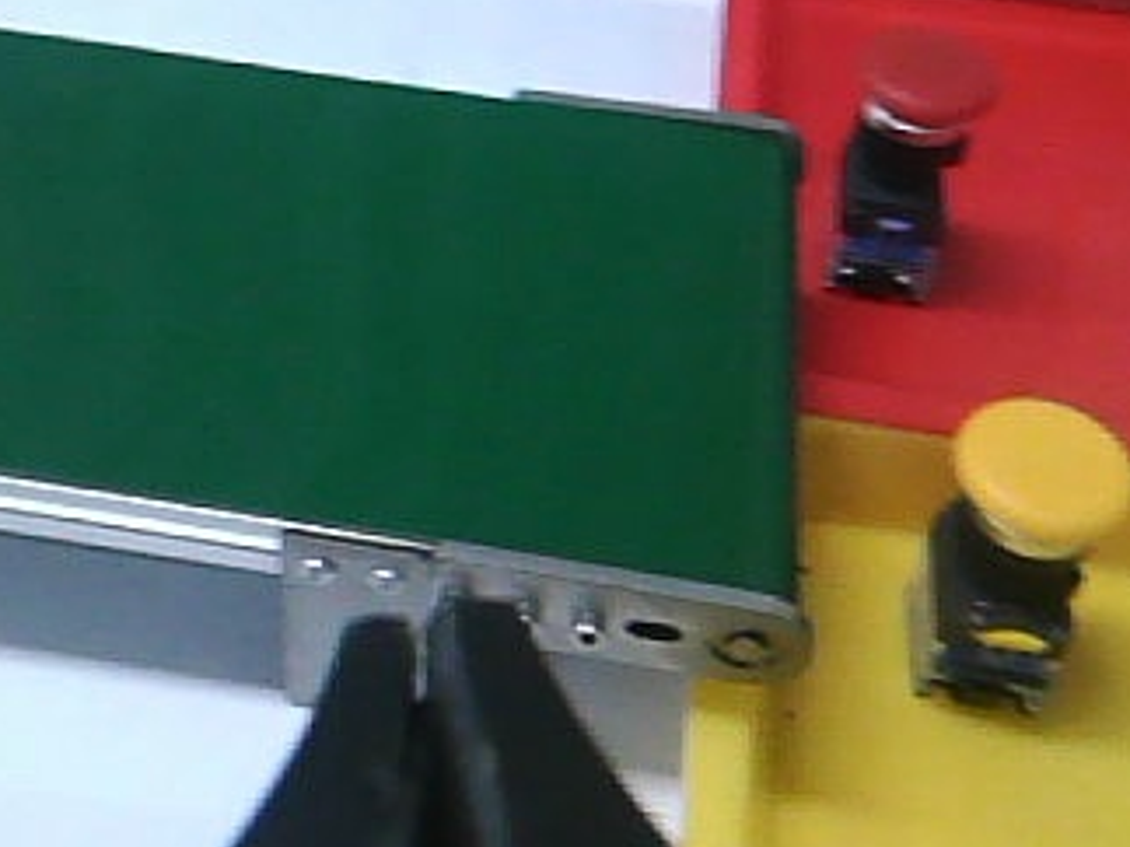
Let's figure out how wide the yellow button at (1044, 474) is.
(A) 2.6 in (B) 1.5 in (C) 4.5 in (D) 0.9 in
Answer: (B) 1.5 in
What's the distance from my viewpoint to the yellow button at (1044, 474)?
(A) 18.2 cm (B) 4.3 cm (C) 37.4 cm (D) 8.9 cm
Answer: (C) 37.4 cm
